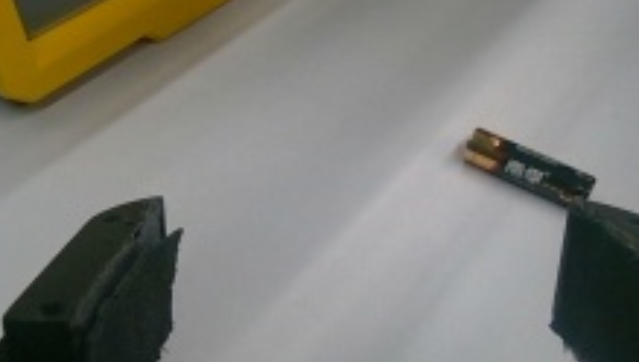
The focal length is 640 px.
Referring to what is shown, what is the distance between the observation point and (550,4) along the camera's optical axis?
338mm

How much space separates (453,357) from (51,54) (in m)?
0.192

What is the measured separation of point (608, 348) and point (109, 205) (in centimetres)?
19.0

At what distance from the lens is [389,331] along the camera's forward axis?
0.691 ft

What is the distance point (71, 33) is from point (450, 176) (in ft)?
0.541

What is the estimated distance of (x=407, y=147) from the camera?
26.5 cm

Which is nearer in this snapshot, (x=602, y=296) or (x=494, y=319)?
(x=602, y=296)

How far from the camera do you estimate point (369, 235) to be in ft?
0.773

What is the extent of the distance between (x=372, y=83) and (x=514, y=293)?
4.57 inches

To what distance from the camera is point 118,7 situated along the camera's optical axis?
0.271 m

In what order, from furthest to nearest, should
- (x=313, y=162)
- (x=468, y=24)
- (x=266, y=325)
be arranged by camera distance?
(x=468, y=24)
(x=313, y=162)
(x=266, y=325)

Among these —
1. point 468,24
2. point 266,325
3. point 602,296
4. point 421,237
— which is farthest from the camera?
point 468,24

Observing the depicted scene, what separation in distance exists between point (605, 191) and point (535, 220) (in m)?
0.036

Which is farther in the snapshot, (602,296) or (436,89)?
(436,89)

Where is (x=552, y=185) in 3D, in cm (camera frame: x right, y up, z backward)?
(8.9, -0.2, -24.3)

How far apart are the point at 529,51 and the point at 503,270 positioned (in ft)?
0.430

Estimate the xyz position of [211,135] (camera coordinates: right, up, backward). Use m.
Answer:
(-0.045, 0.018, -0.262)

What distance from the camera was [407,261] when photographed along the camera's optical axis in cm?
22.9

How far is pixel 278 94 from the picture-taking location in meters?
0.281

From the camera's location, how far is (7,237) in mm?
224

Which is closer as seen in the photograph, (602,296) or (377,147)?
(602,296)

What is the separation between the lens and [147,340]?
86 millimetres

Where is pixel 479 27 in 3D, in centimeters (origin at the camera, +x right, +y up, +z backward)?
(8.0, 7.7, -32.1)
